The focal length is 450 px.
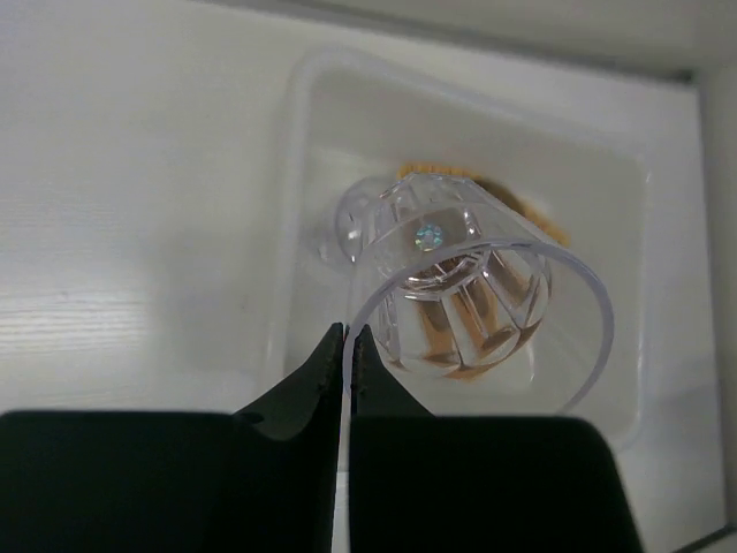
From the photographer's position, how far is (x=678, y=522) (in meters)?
0.68

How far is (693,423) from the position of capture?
0.71 m

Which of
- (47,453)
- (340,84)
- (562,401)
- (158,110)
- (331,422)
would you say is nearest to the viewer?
(47,453)

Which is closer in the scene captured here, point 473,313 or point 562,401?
point 473,313

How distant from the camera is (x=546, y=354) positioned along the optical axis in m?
0.53

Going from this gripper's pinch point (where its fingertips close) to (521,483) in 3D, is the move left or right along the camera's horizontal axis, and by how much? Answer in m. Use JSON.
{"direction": "right", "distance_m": 0.017}

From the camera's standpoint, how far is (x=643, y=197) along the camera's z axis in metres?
0.49

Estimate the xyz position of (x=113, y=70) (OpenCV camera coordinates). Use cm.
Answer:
(-22.1, -18.1, 38.7)

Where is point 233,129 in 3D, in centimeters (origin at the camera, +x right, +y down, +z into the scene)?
(-12.9, -14.4, 42.8)

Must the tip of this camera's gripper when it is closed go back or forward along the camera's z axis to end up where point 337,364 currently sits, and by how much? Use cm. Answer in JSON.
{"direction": "back", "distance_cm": 4.0}

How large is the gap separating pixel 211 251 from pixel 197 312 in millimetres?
57

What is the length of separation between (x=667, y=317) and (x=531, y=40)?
0.46 meters

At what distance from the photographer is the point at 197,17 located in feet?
1.38

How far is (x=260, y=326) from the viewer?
1.412 feet

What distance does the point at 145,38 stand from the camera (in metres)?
0.40

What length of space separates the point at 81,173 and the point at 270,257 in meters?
0.17

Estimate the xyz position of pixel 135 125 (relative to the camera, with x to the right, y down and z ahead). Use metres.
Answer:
(-0.204, -0.136, 0.392)

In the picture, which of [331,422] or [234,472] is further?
[331,422]

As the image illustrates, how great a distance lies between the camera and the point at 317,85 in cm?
34.2

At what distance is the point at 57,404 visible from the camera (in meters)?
0.36

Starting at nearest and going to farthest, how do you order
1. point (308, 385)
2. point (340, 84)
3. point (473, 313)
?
1. point (308, 385)
2. point (473, 313)
3. point (340, 84)

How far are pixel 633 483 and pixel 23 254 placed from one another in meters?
0.78

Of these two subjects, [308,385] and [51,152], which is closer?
[308,385]

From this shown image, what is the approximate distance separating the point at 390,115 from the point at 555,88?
342 millimetres

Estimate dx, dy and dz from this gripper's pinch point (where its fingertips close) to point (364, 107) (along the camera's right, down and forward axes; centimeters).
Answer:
(0.3, -16.5, 23.9)

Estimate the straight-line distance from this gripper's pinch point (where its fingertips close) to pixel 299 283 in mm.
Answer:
304

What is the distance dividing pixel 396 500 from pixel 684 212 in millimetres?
866
